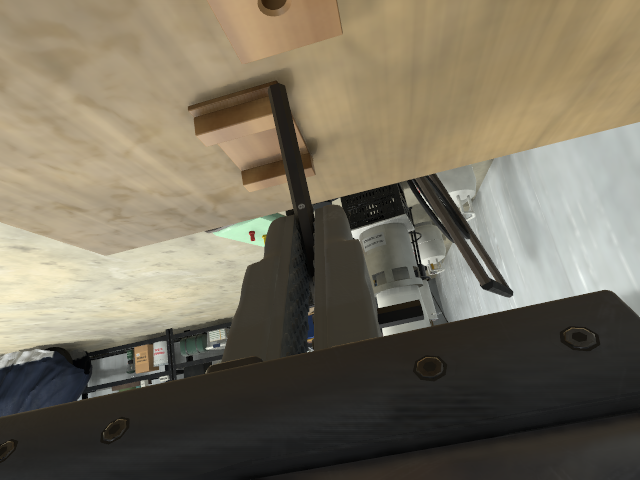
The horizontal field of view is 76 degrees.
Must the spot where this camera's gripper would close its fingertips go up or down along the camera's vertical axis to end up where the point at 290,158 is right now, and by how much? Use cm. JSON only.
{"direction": "up", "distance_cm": 2.7}

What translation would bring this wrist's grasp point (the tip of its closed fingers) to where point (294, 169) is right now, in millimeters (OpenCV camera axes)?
(-6, -23, -7)

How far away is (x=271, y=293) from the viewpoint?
11.0 cm

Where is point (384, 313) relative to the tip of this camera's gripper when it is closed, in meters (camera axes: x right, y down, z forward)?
(0.025, 0.027, -0.017)

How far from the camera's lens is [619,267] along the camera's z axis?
149.0cm

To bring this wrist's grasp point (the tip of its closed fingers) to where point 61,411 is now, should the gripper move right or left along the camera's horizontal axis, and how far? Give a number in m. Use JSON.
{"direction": "left", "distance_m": 0.043}

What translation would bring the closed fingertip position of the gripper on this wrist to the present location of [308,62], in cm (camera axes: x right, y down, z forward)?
(-0.4, -10.3, 8.9)

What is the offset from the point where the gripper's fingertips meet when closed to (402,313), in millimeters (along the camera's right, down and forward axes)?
(31, 27, -17)

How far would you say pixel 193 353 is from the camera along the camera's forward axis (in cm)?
665.1

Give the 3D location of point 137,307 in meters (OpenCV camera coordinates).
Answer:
(-2.118, 0.783, 4.777)

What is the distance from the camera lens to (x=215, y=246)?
10.582ft

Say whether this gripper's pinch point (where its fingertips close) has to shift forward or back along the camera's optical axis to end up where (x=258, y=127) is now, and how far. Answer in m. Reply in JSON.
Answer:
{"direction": "forward", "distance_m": 0.111}

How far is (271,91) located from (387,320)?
9.3cm

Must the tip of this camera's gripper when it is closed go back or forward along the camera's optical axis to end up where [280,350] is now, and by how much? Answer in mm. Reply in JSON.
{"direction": "back", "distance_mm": 65}

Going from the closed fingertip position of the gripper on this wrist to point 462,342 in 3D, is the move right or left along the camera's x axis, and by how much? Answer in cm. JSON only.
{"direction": "right", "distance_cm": 2.4}

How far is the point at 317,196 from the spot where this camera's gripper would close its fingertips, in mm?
288

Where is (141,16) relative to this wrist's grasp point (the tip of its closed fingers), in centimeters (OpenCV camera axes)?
(-8.1, -10.3, 3.8)

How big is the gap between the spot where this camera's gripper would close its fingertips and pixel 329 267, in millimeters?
45
